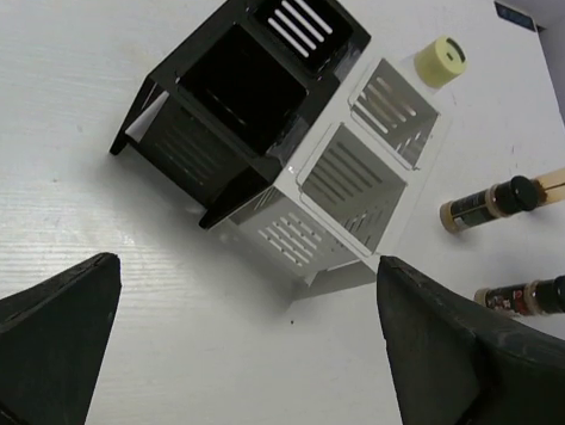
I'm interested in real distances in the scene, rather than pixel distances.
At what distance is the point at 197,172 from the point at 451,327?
31.4cm

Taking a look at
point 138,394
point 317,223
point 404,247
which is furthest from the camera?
point 404,247

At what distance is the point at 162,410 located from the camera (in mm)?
364

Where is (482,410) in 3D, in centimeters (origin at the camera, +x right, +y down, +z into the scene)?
(3.3, 3.2, 7.8)

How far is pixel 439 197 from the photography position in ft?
1.961

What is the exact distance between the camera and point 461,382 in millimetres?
85

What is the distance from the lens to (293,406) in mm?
420

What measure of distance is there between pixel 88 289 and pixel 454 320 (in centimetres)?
9.0

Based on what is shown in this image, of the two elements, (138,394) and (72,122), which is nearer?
(138,394)

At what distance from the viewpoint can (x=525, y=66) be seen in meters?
0.805

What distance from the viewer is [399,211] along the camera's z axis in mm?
371

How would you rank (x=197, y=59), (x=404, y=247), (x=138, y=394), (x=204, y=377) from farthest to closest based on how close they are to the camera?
(x=404, y=247), (x=204, y=377), (x=138, y=394), (x=197, y=59)

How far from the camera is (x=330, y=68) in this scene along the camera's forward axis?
1.239ft

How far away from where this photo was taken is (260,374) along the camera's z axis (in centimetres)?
41.3

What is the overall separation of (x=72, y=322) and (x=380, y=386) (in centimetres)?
41.8

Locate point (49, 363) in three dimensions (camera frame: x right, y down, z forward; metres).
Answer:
(-0.051, 0.033, 0.100)

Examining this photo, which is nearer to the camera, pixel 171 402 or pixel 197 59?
pixel 197 59

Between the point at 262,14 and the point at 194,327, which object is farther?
the point at 262,14

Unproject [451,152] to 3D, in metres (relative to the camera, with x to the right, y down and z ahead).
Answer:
(0.226, -0.081, 0.636)

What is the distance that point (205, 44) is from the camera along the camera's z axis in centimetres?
32.2

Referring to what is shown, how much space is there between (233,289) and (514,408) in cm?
36.5

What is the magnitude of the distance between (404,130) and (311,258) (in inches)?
6.66

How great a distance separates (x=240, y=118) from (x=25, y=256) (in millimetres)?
211
